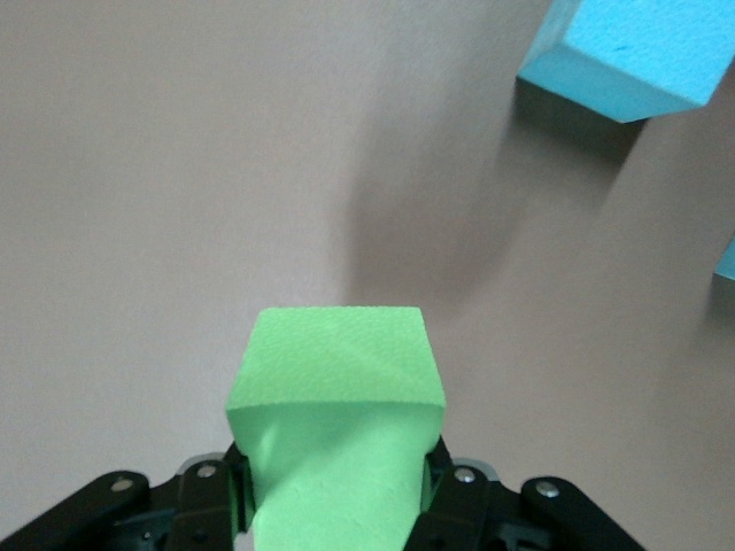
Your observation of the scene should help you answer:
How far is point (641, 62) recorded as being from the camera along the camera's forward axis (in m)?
0.16

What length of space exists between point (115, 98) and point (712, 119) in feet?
0.99

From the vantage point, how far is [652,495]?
267 mm

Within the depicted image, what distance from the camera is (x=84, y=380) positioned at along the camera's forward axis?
0.27 meters

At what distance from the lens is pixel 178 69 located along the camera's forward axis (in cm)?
22.6

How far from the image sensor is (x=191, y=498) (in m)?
0.10

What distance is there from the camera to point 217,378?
0.874 feet

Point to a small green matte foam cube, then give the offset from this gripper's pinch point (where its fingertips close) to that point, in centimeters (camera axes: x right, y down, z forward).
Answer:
(335, 404), offset (0.1, -2.8, -4.2)

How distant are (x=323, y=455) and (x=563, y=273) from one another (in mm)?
170

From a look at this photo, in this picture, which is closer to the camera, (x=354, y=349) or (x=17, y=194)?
(x=354, y=349)

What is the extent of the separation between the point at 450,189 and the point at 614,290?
0.344 ft

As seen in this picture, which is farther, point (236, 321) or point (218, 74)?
point (236, 321)

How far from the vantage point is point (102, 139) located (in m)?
0.24

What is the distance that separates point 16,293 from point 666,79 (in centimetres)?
34.3

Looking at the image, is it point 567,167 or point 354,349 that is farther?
point 567,167

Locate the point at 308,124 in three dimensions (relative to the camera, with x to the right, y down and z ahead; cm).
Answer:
(-3.2, -8.0, 22.8)

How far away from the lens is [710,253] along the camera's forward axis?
23.1 centimetres

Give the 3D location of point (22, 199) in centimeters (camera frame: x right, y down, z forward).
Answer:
(-19.6, -4.6, 24.7)
